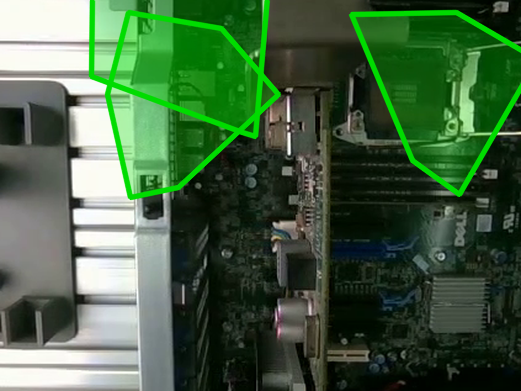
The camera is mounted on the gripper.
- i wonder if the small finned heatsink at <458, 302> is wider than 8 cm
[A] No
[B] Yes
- [A]
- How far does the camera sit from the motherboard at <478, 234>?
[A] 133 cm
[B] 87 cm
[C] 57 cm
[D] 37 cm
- [D]
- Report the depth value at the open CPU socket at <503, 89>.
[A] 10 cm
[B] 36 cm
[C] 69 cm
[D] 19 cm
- [B]
